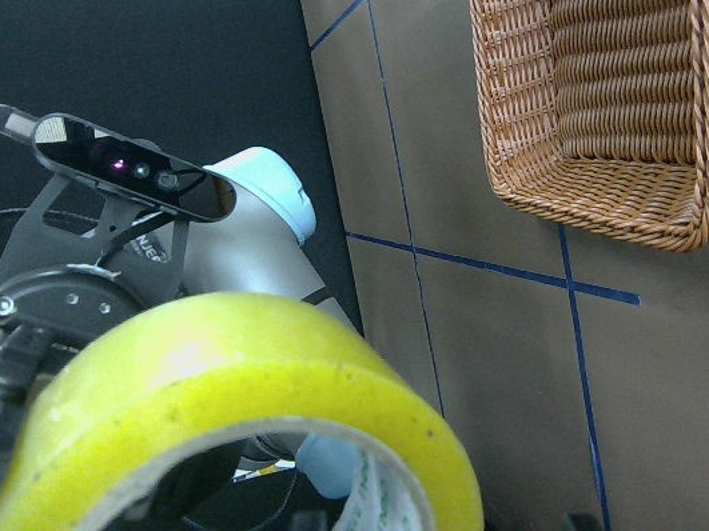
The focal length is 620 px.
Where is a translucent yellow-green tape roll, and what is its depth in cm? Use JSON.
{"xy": [204, 371], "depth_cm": 14.3}
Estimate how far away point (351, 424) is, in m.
0.153
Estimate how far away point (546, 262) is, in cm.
62.5
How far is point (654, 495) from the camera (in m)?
0.539
